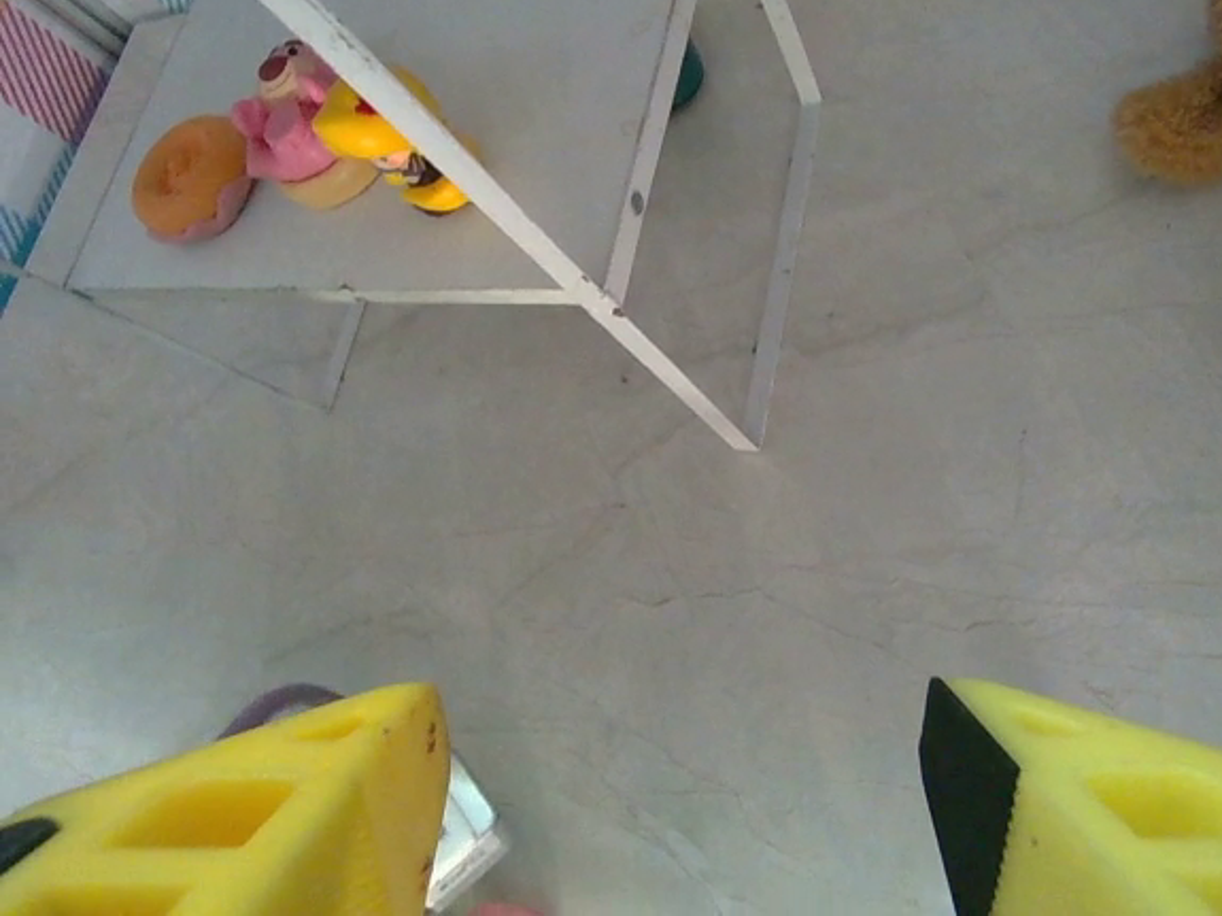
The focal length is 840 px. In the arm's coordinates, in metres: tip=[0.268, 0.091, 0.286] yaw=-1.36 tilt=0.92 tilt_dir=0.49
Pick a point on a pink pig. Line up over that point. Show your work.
Pink pig: pixel (285, 151)
Where the gripper would land: (920, 761)
Error right in the image ~ -0.184 m
Error up in the image ~ 0.205 m
Image right, in the arm's axes = (cos(yaw), sin(yaw)) = (cos(-1.36), sin(-1.36)) = (0.209, -0.978)
Image up, in the arm's axes = (-sin(yaw), cos(yaw)) = (0.978, 0.209)
Move = error right * image right + error up * image up = -0.184 * (0.209, -0.978) + 0.205 * (0.978, 0.209) = (0.162, 0.223) m
New position = tip + move = (0.268, 0.091) + (0.162, 0.223) = (0.430, 0.314) m
Length of the move = sqrt(0.162**2 + 0.223**2) = 0.276 m
Lined up already (within 0.02 m)? 0.276 >= 0.02, so no
